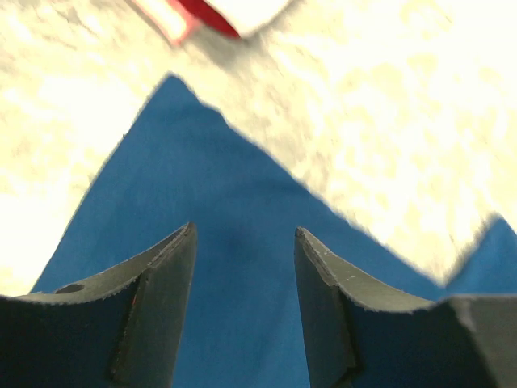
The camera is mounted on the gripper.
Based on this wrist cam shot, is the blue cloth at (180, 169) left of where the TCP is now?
yes
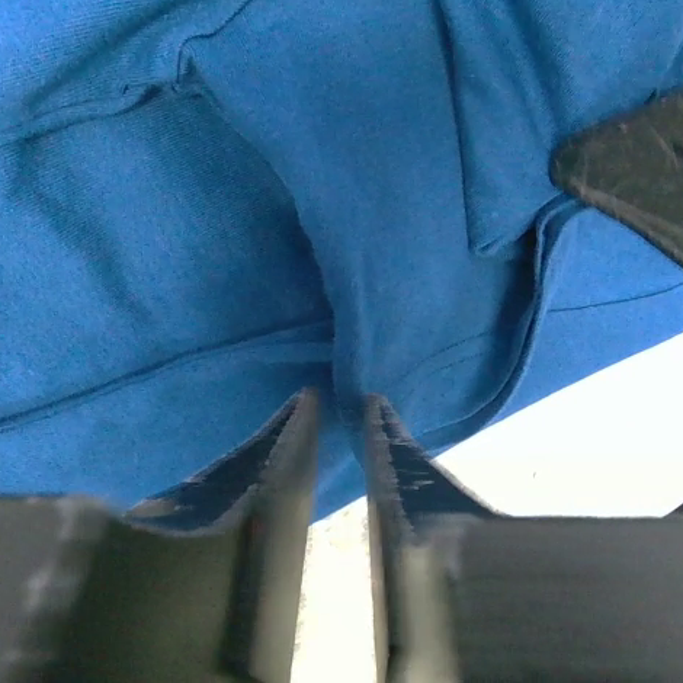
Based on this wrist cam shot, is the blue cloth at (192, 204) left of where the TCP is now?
yes
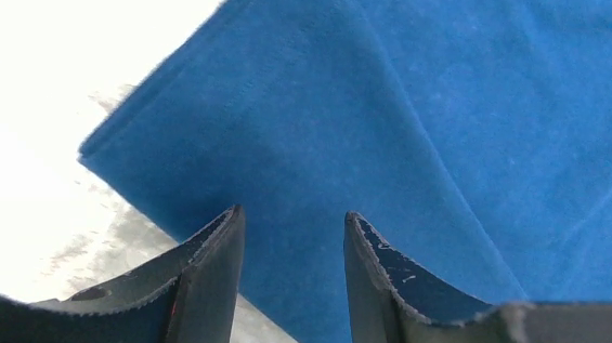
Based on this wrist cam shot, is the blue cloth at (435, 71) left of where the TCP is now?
no
